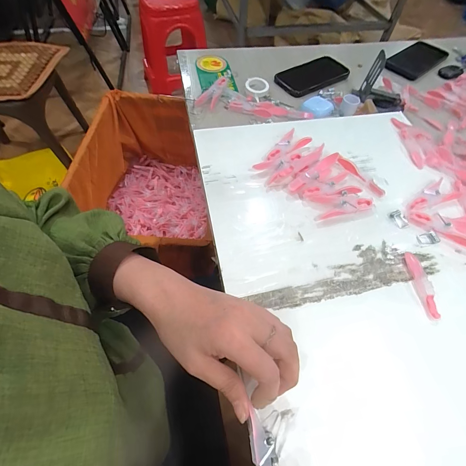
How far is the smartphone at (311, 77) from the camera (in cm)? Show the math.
Edges: (281, 88), (343, 65)
True size across the line of sight ≈ 13.2 cm
Apparent size = sqrt((343 - 281)^2 + (88 - 65)^2) = 66 px
Focal length ≈ 280 px
Distance from the camera = focal length * true size / apparent size = 280 * 13.2 / 66 = 56.0 cm
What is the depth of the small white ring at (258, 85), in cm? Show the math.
Edges: (244, 86), (269, 86)
True size across the line of sight ≈ 4.5 cm
Apparent size = 269 - 244 = 25 px
Distance from the camera = focal length * true size / apparent size = 280 * 4.5 / 25 = 50.4 cm
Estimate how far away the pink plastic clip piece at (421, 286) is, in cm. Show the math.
Edges: (409, 252), (436, 320)
True size across the line of sight ≈ 8.0 cm
Apparent size = sqrt((436 - 409)^2 + (320 - 252)^2) = 73 px
Distance from the camera = focal length * true size / apparent size = 280 * 8.0 / 73 = 30.7 cm
